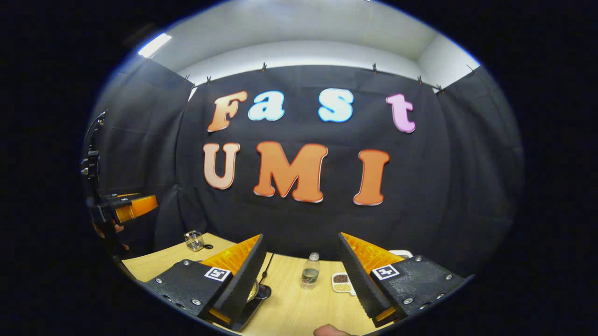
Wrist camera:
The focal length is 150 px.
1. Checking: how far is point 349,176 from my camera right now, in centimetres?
I'd estimate 58.0 cm.
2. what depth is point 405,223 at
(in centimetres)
Roughly 53.3 cm.
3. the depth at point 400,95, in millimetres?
Around 537 mm.
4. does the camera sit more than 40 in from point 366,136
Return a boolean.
false
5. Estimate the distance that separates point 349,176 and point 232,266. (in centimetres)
approx 56.9 cm
